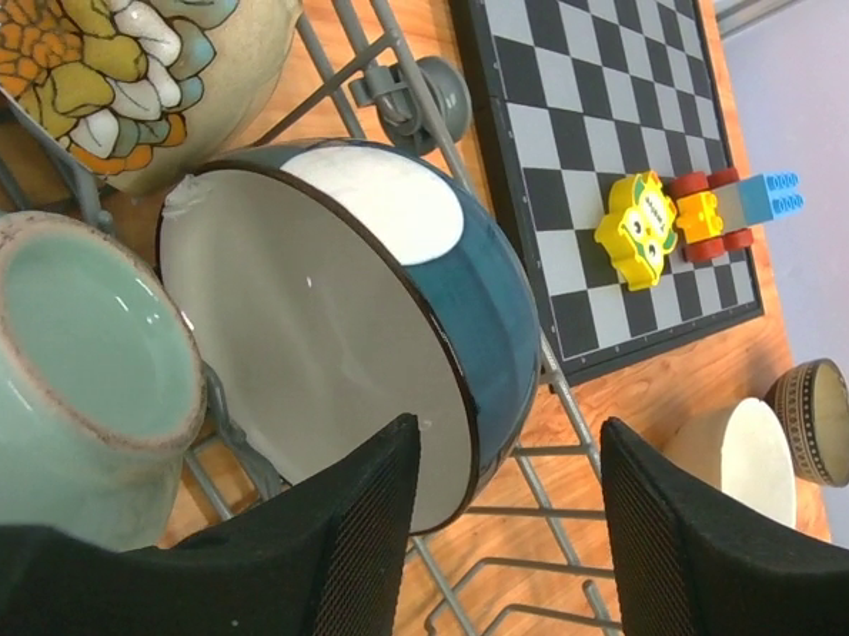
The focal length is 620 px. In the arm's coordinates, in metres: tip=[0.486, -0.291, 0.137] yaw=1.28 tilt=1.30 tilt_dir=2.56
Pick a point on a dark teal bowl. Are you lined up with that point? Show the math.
Dark teal bowl: pixel (498, 307)
Where the gripper would land if lowered vertically: (503, 425)
Offset right in the image ~ -0.009 m
Offset up in the image ~ 0.026 m
Image right, in the arm's axes = (cos(yaw), sin(yaw)) = (cos(1.28), sin(1.28)) = (0.287, 0.958)
Image up, in the arm's axes = (-sin(yaw), cos(yaw)) = (-0.958, 0.287)
Move = offset right * image right + offset up * image up = -0.009 * (0.287, 0.958) + 0.026 * (-0.958, 0.287) = (-0.027, -0.001) m
Goal = tip + move = (0.486, -0.291) + (-0.027, -0.001) = (0.459, -0.292) m
Length of the move = sqrt((-0.027)**2 + (-0.001)**2) = 0.027 m
Lined up (within 0.02 m)? 0.027 >= 0.02, so no
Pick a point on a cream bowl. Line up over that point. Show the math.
Cream bowl: pixel (748, 465)
Where the gripper would land if lowered vertically: (503, 425)
Offset right in the image ~ 0.324 m
Offset up in the image ~ 0.025 m (as if seen from straight overhead; perspective puts the point's pixel below the landing spot)
Image right, in the arm's axes = (cos(yaw), sin(yaw)) = (cos(1.28), sin(1.28)) = (0.287, 0.958)
Image up, in the arm's axes = (-sin(yaw), cos(yaw)) = (-0.958, 0.287)
Move = offset right * image right + offset up * image up = 0.324 * (0.287, 0.958) + 0.025 * (-0.958, 0.287) = (0.069, 0.318) m
Goal = tip + move = (0.486, -0.291) + (0.069, 0.318) = (0.555, 0.027) m
Length of the move = sqrt(0.069**2 + 0.318**2) = 0.325 m
Lined up already (within 0.02 m)? 0.325 >= 0.02, so no
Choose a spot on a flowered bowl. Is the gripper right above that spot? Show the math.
Flowered bowl: pixel (136, 70)
Where the gripper would land if lowered vertically: (503, 425)
Offset right in the image ~ -0.085 m
Offset up in the image ~ 0.067 m
Image right, in the arm's axes = (cos(yaw), sin(yaw)) = (cos(1.28), sin(1.28)) = (0.287, 0.958)
Image up, in the arm's axes = (-sin(yaw), cos(yaw)) = (-0.958, 0.287)
Move = offset right * image right + offset up * image up = -0.085 * (0.287, 0.958) + 0.067 * (-0.958, 0.287) = (-0.089, -0.062) m
Goal = tip + move = (0.486, -0.291) + (-0.089, -0.062) = (0.397, -0.353) m
Length of the move = sqrt((-0.089)**2 + (-0.062)**2) = 0.108 m
Lined up (within 0.02 m)? 0.108 >= 0.02, so no
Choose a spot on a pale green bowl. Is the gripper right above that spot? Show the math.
Pale green bowl: pixel (50, 355)
Where the gripper would land if lowered vertically: (503, 425)
Offset right in the image ~ -0.088 m
Offset up in the image ~ 0.002 m
Image right, in the arm's axes = (cos(yaw), sin(yaw)) = (cos(1.28), sin(1.28)) = (0.287, 0.958)
Image up, in the arm's axes = (-sin(yaw), cos(yaw)) = (-0.958, 0.287)
Move = offset right * image right + offset up * image up = -0.088 * (0.287, 0.958) + 0.002 * (-0.958, 0.287) = (-0.027, -0.084) m
Goal = tip + move = (0.486, -0.291) + (-0.027, -0.084) = (0.459, -0.375) m
Length of the move = sqrt((-0.027)**2 + (-0.084)**2) = 0.088 m
Lined up (within 0.02 m)? 0.088 >= 0.02, so no
